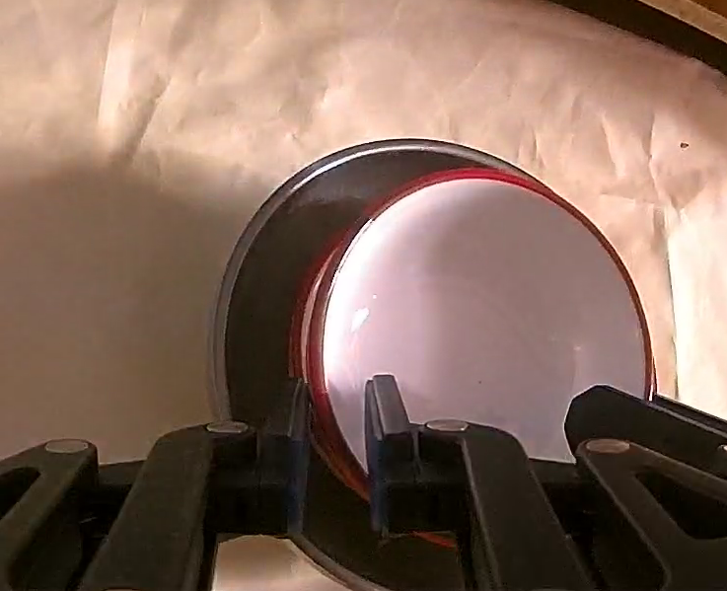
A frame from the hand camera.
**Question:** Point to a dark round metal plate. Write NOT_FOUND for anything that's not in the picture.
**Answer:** x=265, y=251

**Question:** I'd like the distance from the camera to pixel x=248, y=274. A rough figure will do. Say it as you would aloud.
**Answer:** seventeen centimetres

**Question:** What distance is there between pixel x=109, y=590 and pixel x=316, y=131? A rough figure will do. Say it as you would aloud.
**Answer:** twenty-one centimetres

